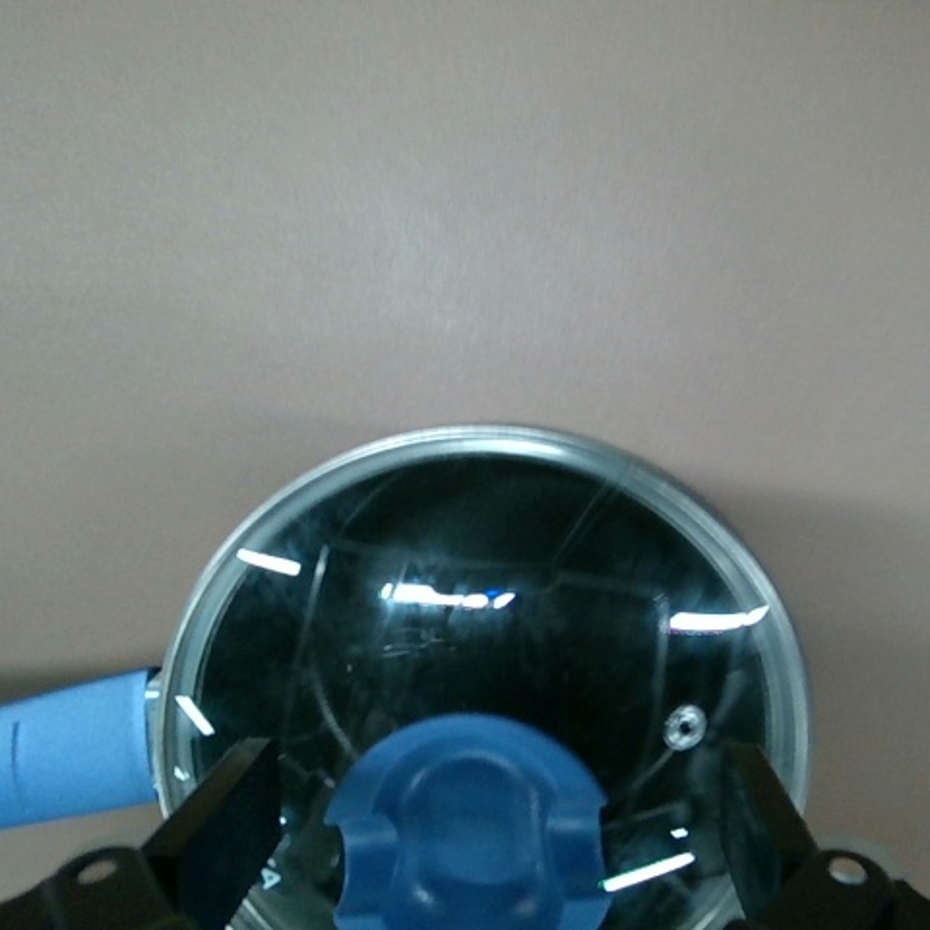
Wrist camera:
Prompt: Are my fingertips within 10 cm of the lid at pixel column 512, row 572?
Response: yes

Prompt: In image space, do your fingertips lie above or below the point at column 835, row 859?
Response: above

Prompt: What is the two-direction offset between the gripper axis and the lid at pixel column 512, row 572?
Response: left: 0.1 cm, up: 2.8 cm

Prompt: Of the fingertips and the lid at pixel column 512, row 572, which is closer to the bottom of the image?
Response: the fingertips

